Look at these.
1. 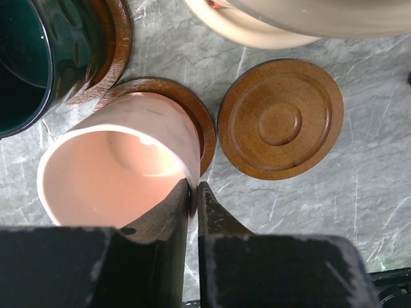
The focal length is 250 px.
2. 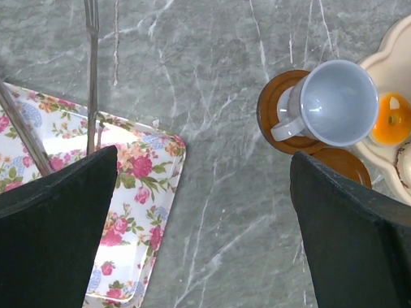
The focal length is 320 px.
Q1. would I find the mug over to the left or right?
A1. Right

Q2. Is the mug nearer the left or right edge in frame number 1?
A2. Left

